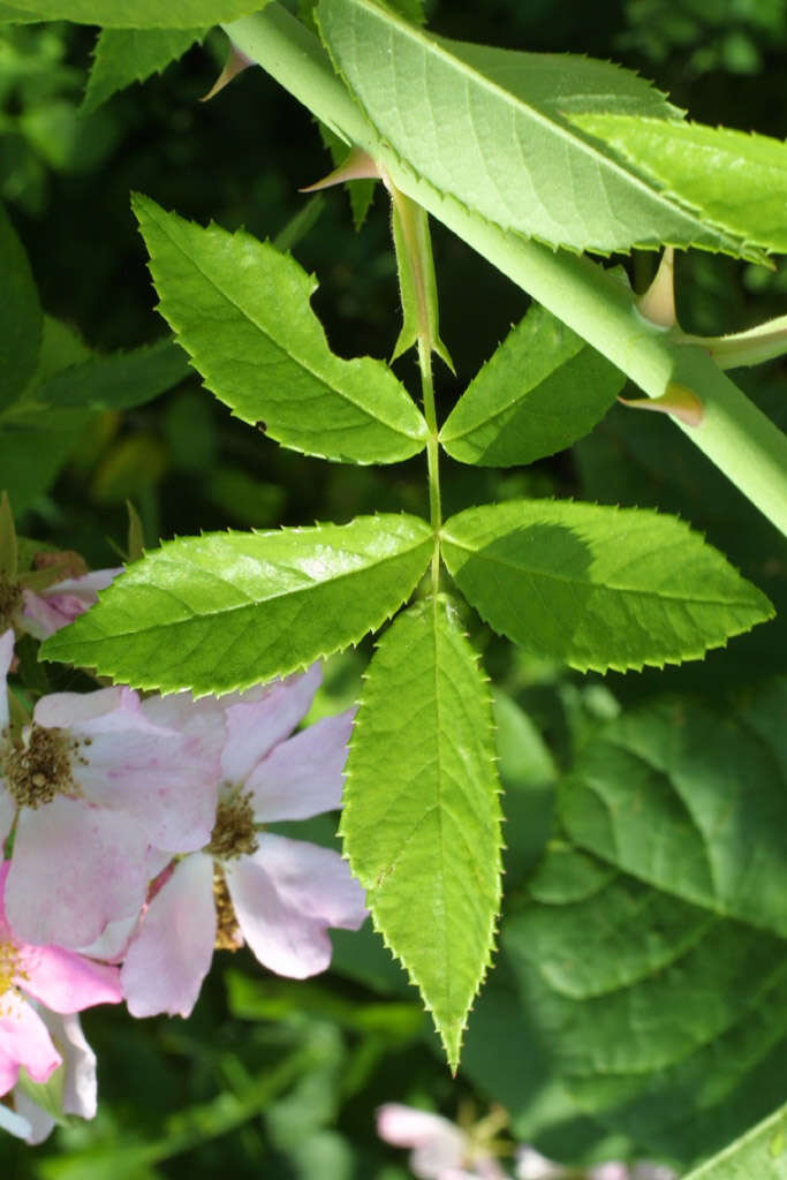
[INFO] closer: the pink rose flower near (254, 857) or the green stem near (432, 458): The green stem
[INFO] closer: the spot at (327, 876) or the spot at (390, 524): The spot at (390, 524)
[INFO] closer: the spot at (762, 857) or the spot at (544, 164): The spot at (544, 164)
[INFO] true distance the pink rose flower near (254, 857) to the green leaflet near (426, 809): 0.06 m
